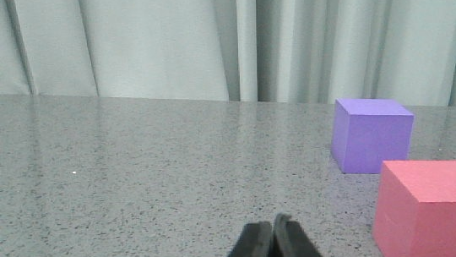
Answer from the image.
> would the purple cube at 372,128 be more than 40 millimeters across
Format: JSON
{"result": true}
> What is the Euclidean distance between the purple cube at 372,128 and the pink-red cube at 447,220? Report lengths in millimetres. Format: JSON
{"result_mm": 167}
